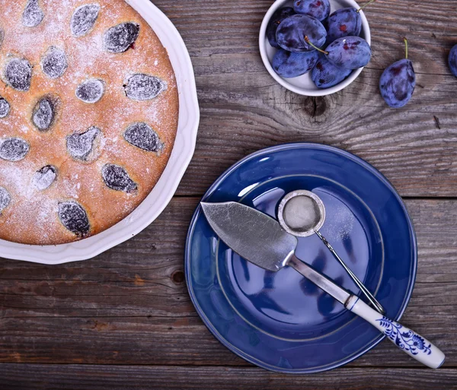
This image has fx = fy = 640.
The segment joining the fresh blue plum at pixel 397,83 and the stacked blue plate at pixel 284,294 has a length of nine inches.
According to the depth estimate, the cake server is twenty-three inches from the camera.
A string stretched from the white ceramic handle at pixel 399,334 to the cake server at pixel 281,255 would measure five inches.
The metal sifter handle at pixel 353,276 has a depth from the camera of twenty-three inches.
